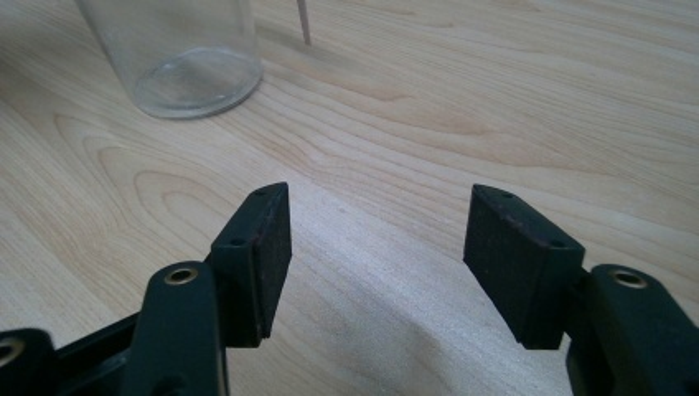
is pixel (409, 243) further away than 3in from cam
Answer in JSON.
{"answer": true}
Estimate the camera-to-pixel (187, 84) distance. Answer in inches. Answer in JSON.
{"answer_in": 7.1}
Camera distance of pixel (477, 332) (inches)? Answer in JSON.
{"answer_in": 4.9}
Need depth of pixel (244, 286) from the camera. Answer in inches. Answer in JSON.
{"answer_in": 2.8}
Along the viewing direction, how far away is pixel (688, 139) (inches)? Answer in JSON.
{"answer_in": 7.3}
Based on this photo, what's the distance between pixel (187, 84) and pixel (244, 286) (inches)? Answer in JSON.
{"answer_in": 5.7}
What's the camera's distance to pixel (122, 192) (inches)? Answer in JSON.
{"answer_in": 6.4}
